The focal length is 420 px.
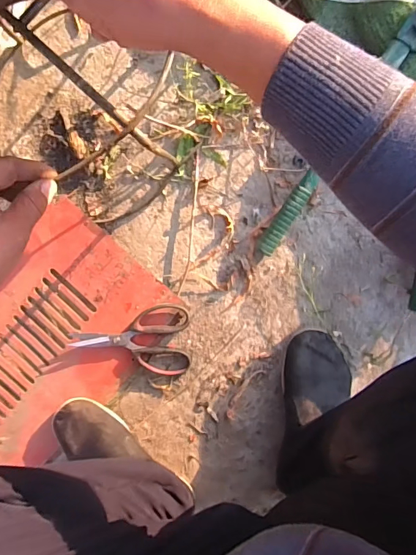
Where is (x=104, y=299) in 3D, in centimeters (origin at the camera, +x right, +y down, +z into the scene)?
(-16.2, 3.4, 65.4)

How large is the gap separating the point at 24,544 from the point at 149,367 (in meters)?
0.35

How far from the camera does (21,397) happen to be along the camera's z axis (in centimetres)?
68.7

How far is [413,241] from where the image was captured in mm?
253

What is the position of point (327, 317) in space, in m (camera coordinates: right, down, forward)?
(0.189, 0.062, 0.655)

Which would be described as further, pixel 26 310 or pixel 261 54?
pixel 26 310

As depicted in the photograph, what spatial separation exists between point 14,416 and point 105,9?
2.145 feet

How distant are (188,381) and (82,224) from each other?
0.991 feet

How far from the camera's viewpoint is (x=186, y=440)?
27.02 inches

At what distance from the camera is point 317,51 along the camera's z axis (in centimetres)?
22.2

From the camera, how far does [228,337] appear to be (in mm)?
668

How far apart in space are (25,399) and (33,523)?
384 mm

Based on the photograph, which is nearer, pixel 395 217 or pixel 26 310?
pixel 395 217

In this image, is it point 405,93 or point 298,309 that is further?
point 298,309

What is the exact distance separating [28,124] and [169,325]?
38.7 cm

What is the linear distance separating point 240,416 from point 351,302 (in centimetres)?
25.6

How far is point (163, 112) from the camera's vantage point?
25.22 inches

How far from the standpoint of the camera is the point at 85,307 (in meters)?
0.66

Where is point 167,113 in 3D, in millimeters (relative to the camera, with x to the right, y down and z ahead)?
(-62, -253, 641)

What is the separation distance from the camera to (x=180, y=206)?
65.3cm

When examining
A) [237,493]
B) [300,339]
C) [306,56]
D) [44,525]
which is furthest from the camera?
[237,493]

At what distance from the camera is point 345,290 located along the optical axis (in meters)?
0.65

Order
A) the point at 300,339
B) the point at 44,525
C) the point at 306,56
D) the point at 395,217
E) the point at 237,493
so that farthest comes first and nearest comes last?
1. the point at 237,493
2. the point at 300,339
3. the point at 44,525
4. the point at 395,217
5. the point at 306,56
